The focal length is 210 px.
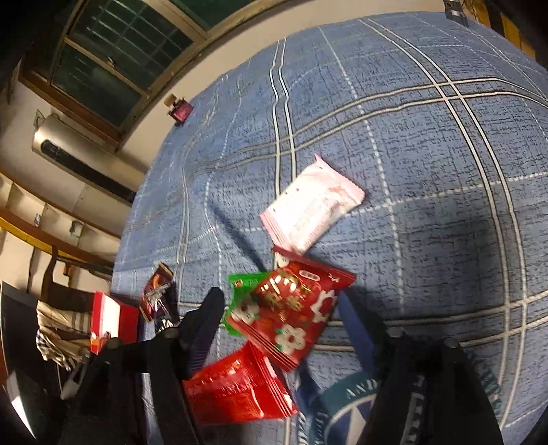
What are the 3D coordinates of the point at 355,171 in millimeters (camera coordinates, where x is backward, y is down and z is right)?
(-132, -43, 51)

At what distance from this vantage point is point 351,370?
97mm

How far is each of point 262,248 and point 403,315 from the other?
10.9 centimetres

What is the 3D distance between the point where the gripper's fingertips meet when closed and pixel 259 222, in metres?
0.063

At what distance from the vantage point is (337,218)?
13.0 centimetres

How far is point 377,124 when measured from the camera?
12.2 cm

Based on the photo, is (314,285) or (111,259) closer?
(314,285)

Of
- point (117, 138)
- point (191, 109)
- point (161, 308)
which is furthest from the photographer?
point (117, 138)

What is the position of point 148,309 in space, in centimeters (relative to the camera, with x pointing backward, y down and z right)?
(-21.1, 9.1, -16.1)

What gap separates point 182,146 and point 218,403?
0.352 meters

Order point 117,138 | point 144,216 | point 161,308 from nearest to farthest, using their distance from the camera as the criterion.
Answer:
point 161,308 → point 144,216 → point 117,138

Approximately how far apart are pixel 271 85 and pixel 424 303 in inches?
10.41

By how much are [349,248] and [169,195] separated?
0.923 feet

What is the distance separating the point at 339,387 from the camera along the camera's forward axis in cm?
9.6

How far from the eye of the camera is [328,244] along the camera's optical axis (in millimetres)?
134

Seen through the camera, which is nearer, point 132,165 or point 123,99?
point 123,99

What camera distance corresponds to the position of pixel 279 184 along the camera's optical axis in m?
0.166

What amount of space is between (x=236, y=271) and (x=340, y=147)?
12.5 centimetres

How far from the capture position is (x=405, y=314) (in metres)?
0.094

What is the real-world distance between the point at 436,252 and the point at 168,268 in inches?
10.42

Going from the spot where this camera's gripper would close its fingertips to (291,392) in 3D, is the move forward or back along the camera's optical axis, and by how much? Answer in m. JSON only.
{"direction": "back", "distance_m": 0.022}

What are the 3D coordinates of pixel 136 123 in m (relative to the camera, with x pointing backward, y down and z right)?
(-1.229, -0.908, -1.149)

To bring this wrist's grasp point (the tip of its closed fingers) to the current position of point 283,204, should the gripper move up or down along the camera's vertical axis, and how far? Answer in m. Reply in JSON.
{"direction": "up", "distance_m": 0.059}

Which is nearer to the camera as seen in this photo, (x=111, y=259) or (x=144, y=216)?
(x=144, y=216)

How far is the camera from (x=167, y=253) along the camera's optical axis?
244 millimetres

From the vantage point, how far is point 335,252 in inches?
5.11

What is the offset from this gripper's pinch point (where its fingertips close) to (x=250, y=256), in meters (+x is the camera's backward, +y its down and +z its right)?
(-0.030, -0.020, -0.023)
